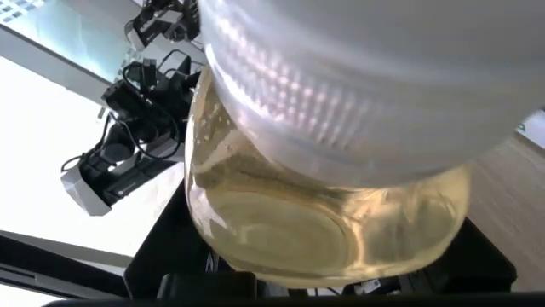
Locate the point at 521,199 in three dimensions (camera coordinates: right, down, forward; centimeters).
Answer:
(27.9, 5.3, 30.8)

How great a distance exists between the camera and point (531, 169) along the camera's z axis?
12.35 inches

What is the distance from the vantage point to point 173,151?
68.9cm

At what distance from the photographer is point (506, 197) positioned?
31.8 centimetres

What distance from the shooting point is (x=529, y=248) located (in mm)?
287

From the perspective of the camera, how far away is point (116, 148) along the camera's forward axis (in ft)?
2.241

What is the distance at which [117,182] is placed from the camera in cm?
71.1

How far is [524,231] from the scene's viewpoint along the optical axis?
0.967ft

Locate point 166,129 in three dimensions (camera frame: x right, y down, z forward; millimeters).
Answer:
(-258, -55, 679)

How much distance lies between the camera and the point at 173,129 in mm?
674

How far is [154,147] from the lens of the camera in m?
0.692
